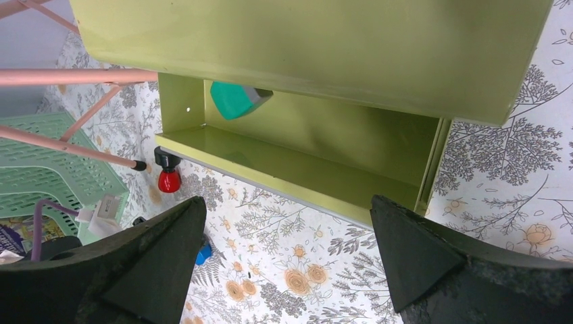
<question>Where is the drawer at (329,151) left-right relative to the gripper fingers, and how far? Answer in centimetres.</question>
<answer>3.5 to the right</answer>
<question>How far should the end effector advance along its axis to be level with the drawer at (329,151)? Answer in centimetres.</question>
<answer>8.7</answer>
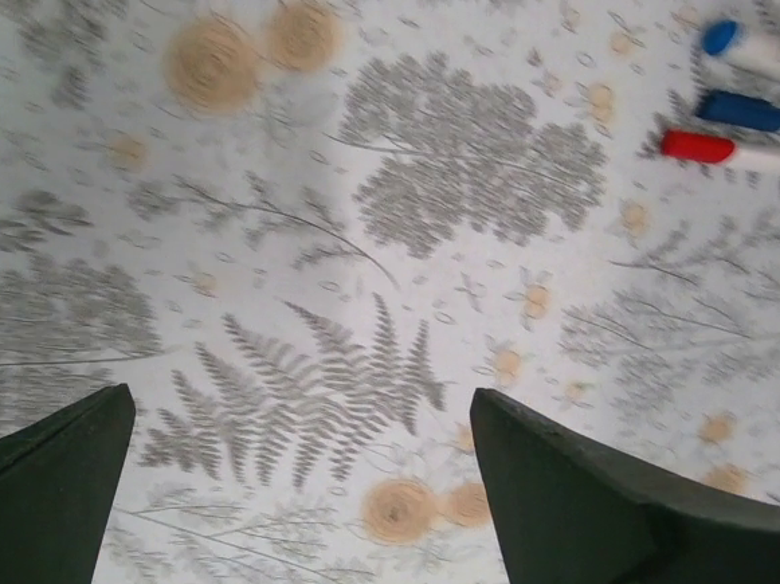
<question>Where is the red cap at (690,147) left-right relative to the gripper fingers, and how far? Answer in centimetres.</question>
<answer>18.2 to the right</answer>
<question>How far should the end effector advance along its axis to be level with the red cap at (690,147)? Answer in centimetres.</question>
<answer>15.6</answer>
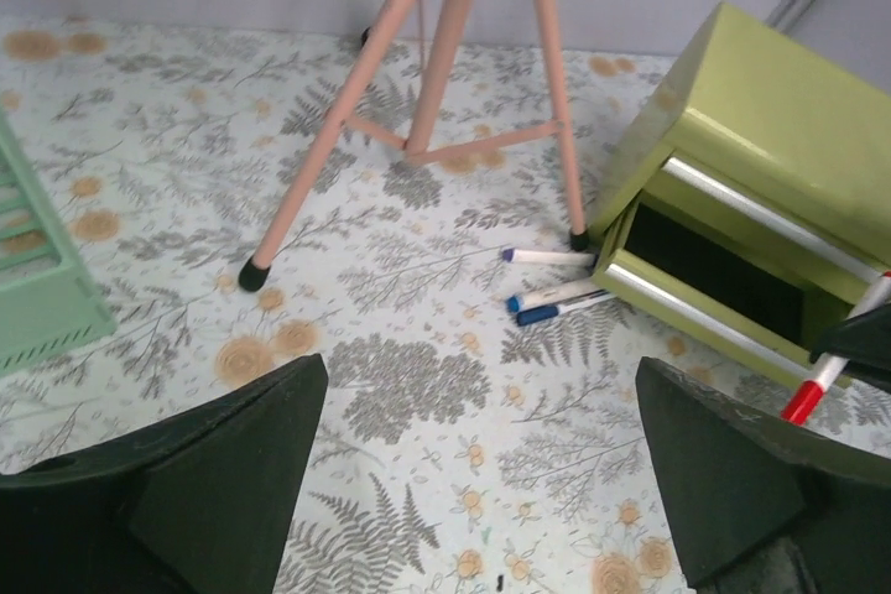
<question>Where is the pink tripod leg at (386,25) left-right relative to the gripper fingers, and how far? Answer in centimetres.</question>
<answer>5.9 to the left</answer>
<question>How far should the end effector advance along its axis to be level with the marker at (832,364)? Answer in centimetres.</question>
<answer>9.3</answer>
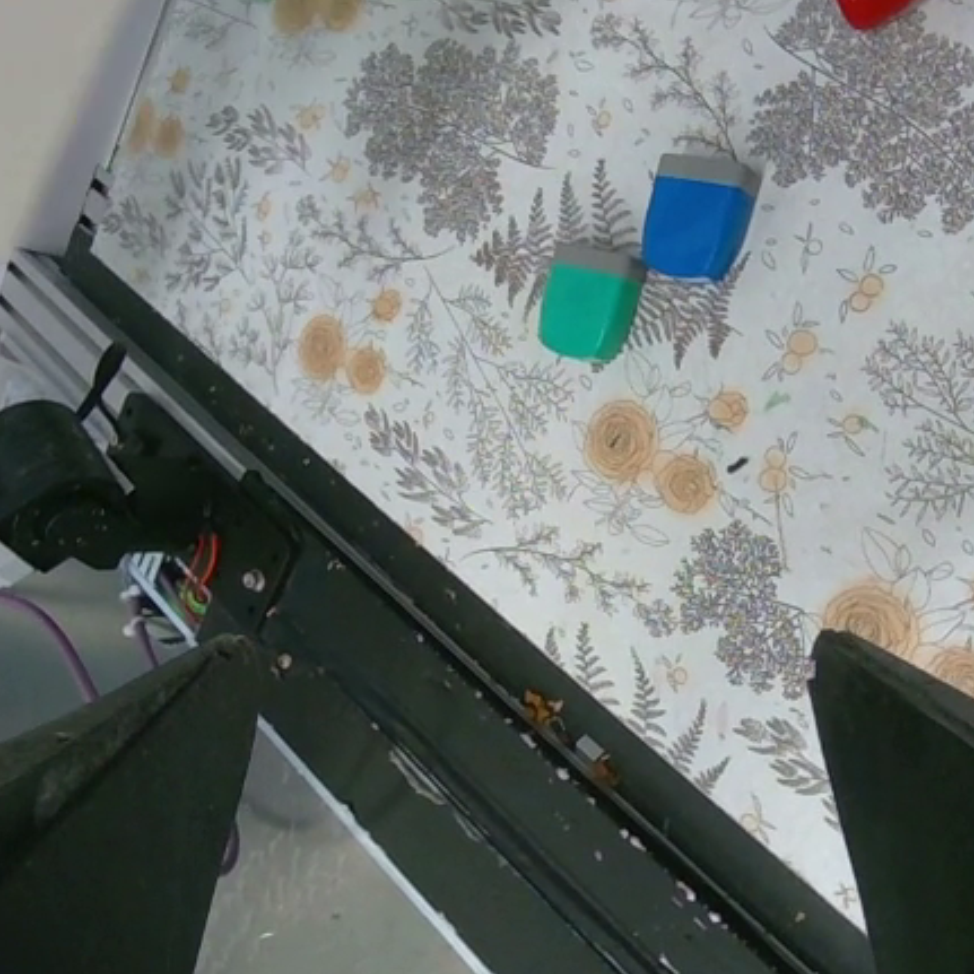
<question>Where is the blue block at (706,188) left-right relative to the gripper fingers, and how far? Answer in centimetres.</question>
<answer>7.4 to the right</answer>
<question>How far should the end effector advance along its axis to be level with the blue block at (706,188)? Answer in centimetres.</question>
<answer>31.0</answer>
